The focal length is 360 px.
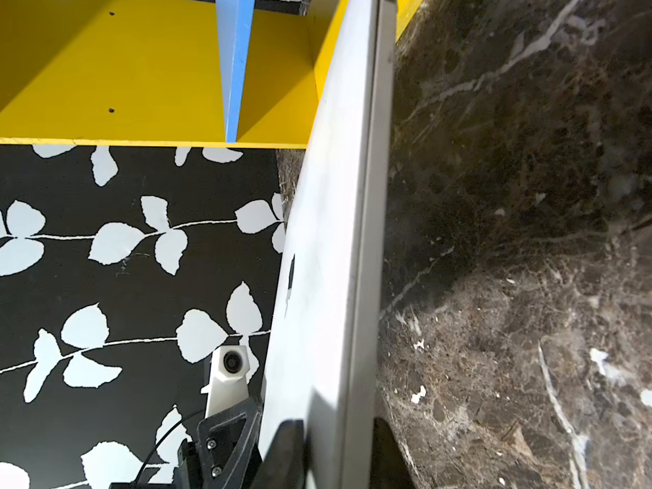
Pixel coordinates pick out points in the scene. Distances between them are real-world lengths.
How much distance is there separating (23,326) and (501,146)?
0.829m

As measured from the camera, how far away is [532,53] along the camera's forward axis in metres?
0.194

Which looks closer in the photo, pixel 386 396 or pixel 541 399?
pixel 541 399

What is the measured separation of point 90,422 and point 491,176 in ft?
2.546

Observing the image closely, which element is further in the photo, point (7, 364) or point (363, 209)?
point (7, 364)

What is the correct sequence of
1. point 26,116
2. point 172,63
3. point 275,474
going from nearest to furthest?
point 275,474
point 26,116
point 172,63

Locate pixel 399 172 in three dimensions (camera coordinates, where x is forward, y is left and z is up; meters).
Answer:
(0.330, -0.069, 0.063)

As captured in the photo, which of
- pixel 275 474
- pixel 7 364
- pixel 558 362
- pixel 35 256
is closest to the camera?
pixel 275 474

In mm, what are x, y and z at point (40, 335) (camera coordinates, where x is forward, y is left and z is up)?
(671, 530, -157)

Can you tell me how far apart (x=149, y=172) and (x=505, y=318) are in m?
0.776

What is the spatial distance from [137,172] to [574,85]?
811mm

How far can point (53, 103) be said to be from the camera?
39.3 centimetres

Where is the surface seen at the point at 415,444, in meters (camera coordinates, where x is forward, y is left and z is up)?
(0.336, -0.083, -0.172)

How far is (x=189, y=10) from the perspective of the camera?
0.466m

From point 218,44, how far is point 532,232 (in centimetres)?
44.4

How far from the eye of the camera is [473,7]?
0.231m

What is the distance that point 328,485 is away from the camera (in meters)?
0.071

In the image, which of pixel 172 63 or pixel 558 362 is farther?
pixel 172 63

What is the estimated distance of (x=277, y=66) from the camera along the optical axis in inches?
19.07

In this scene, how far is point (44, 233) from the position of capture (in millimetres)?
705

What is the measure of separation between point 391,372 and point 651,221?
26.9 cm

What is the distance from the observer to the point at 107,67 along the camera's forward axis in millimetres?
419

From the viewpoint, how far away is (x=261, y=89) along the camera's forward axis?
46.8cm
